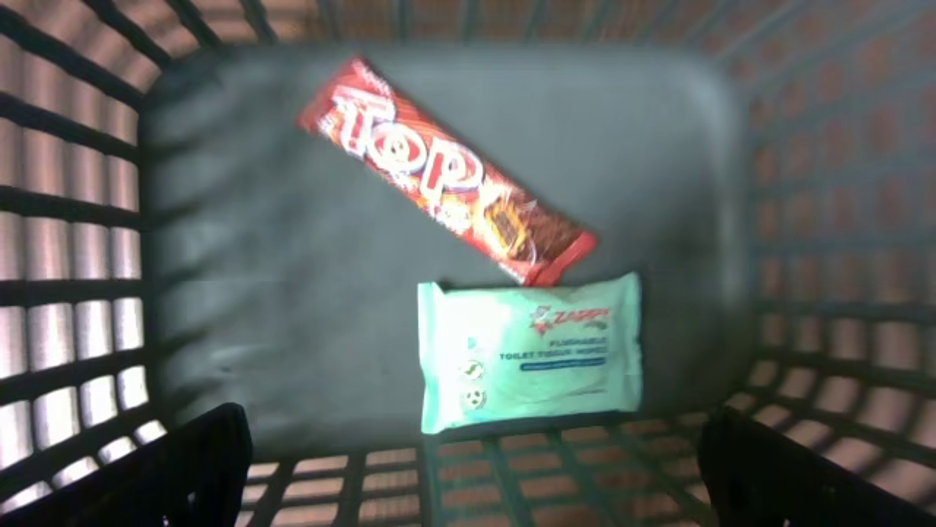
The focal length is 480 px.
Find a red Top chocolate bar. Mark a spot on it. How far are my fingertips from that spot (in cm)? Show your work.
Where the fingertips would meet: at (466, 432), depth ≈ 9.5 cm
Red Top chocolate bar: at (359, 111), depth ≈ 26.1 cm
Ahead = object depth − fingertip depth = 26.1 − 9.5 = 16.6 cm
Right of the fingertips ≈ -6.1 cm
Down from the fingertips ≈ -11.8 cm
Total distance = √(ahead² + right² + down²) = √(16.6² + (-6.1)² + (-11.8)²) = 21.3 cm
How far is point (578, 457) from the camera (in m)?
0.25
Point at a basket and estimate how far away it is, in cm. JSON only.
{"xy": [821, 60], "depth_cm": 24.0}
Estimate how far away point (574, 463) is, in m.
0.24
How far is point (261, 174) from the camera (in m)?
0.27
